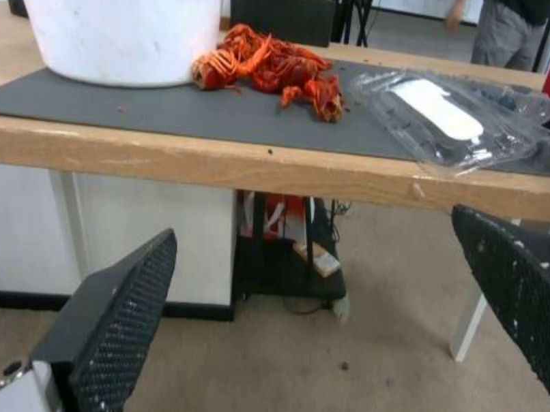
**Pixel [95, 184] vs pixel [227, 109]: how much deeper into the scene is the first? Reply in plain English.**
Around 672 mm deeper.

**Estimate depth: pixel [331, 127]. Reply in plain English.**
I'd estimate 322 mm.

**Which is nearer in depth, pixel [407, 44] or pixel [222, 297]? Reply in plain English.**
pixel [222, 297]

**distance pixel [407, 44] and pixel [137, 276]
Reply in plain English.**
Around 3043 mm.

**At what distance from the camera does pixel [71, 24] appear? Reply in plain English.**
The camera is 314 mm from pixel [71, 24].

